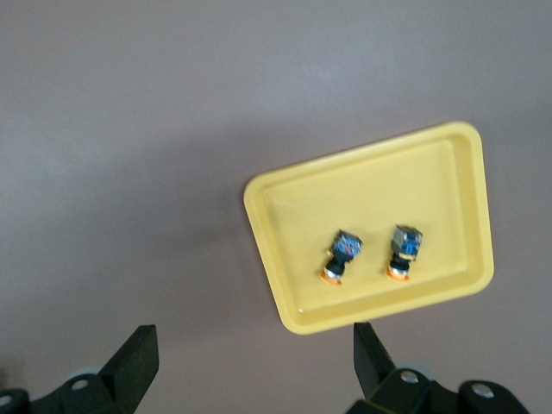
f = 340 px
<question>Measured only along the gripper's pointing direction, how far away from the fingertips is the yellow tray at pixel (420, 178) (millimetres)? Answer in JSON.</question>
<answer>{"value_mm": 330}</answer>
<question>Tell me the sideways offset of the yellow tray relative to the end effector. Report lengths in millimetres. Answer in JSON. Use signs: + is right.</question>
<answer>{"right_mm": 222}</answer>
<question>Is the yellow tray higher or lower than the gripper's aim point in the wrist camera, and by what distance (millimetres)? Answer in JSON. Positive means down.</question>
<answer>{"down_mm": -65}</answer>
